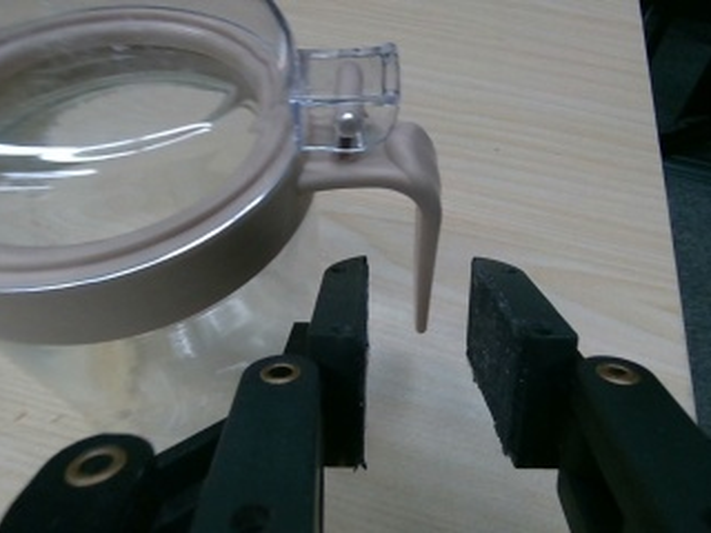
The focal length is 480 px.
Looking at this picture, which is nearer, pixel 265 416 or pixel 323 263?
pixel 265 416

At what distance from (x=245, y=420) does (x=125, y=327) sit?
0.03m

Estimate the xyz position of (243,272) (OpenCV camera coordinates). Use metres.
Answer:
(-0.020, 0.001, 0.086)

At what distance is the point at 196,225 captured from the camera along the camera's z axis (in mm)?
77

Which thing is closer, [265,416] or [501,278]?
[265,416]

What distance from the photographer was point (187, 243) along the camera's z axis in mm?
75

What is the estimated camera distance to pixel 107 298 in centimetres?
7.4

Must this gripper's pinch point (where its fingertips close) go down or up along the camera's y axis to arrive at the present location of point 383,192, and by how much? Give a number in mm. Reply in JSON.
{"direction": "up", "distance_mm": 39}

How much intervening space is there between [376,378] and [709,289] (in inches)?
42.99

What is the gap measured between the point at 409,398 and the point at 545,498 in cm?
4.9

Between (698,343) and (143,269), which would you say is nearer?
(143,269)

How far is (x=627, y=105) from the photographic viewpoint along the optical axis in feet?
0.84

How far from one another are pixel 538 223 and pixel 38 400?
0.20m

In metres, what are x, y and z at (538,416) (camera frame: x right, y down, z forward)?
(0.029, 0.024, 0.076)

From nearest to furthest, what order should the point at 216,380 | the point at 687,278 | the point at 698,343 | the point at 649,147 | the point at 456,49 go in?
the point at 216,380
the point at 649,147
the point at 456,49
the point at 698,343
the point at 687,278

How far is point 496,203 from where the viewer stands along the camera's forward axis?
0.21m

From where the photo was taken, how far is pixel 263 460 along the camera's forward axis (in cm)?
5.5

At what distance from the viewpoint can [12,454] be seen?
147 mm

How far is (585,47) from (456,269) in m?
0.20

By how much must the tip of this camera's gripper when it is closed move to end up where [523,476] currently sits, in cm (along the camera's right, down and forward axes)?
(3.7, 5.7, 3.2)

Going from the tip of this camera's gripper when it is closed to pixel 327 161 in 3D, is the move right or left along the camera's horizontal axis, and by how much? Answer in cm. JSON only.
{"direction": "left", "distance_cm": 1.9}

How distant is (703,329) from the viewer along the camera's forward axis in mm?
916

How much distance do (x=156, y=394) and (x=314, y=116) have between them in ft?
0.38

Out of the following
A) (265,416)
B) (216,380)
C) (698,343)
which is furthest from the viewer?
(698,343)

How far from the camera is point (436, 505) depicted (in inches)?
5.47

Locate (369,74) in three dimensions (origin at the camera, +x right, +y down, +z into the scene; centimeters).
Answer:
(0.3, -3.4, 8.5)

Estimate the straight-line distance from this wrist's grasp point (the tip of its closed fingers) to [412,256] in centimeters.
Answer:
8.2
